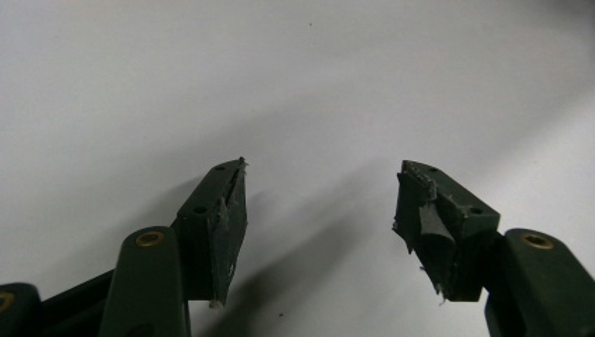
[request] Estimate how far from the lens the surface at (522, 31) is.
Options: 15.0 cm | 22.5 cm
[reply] 22.5 cm
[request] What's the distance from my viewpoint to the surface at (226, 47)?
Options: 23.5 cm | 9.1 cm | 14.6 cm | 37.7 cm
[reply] 14.6 cm
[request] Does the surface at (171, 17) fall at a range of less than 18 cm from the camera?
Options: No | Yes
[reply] Yes
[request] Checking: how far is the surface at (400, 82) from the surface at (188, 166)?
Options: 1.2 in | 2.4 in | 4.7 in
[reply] 4.7 in
